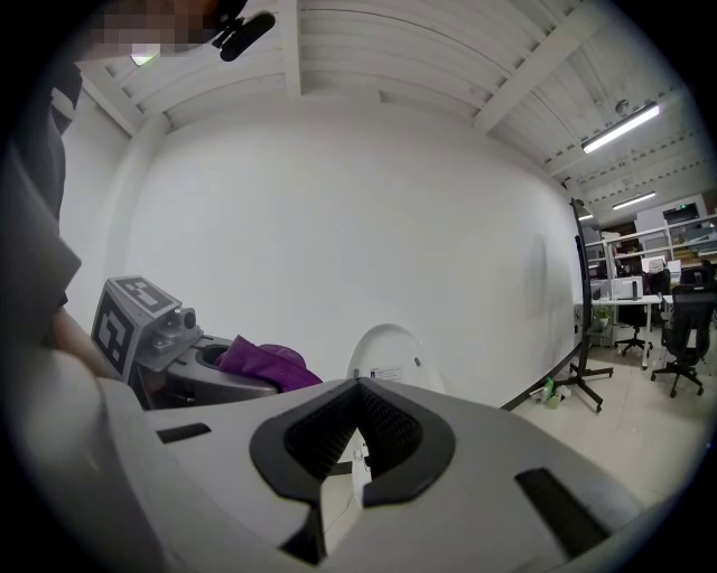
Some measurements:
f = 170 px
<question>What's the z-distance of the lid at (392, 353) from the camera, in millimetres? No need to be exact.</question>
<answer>About 636 mm.</answer>
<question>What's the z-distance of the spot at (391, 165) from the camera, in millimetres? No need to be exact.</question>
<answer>About 842 mm.</answer>
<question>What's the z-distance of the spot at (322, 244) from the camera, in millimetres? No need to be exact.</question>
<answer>About 715 mm.</answer>
